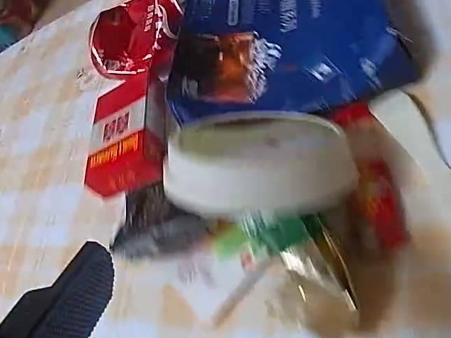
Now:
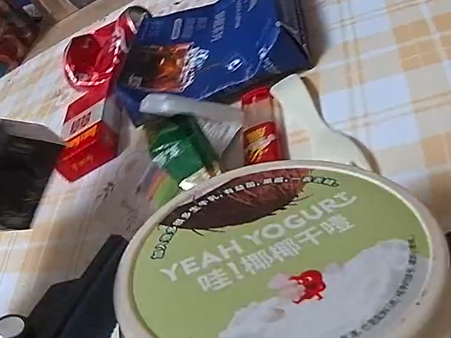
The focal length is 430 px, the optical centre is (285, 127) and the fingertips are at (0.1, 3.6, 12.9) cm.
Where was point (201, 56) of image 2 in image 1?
[271, 53]
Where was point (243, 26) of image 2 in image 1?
[325, 18]
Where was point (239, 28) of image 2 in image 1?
[320, 18]
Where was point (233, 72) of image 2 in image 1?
[323, 84]
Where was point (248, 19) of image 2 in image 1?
[331, 9]
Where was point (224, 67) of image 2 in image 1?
[308, 74]
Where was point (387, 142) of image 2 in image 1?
out of view
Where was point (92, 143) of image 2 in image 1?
[133, 157]
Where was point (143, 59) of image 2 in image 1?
[195, 52]
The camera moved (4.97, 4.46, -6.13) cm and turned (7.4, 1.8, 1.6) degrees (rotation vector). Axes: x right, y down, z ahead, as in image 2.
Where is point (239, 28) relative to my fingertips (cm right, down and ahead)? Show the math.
Match in image 1: (320, 18)
Lens distortion: small
Corrected for the turn = (320, 18) rotated by (-7.4, -1.8, -1.6) degrees = (304, 75)
Shift in x = 304 - 239 = 65 px
Pixels from centre = 304 - 285 = 19 px
Depth = (focal length × move right - pixels from centre × move ahead) / shift = (430 × 4.97 - 19 × (-6.13)) / 65 = (2137.1 - (-116.47)) / 65 = 2253.57 / 65 = 34.7 cm
Right of the camera ≈ -3.8 cm
Down from the camera ≈ -8.2 cm
Offset = (right, down, depth) - fingertips = (-3.8, -8.2, 34.7) - (0.1, 3.6, 12.9) = (-3.9, -11.8, 21.8) cm
Between the fingers? no
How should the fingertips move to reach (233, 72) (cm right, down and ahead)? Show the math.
Match in image 1: (323, 84)
Lens distortion: small
Corrected for the turn = (323, 84) rotated by (-7.4, -1.8, -1.6) degrees = (309, 139)
Shift in x = 309 - 233 = 76 px
Pixels from centre = 309 - 285 = 24 px
Depth = (focal length × move right - pixels from centre × move ahead) / shift = (430 × 4.97 - 24 × (-6.13)) / 76 = (2137.1 - (-147.12)) / 76 = 2284.22 / 76 = 30.1 cm
Right of the camera = (x - centre x) × depth / focal length = (233 - 285) × 30.1 / 430 = -3.6 cm
Down from the camera = (y - centre y) × depth / focal length = (72 - 127) × 30.1 / 430 = -3.9 cm
Offset = (right, down, depth) - fingertips = (-3.6, -3.9, 30.1) - (0.1, 3.6, 12.9) = (-3.7, -7.5, 17.2) cm
Between the fingers? no
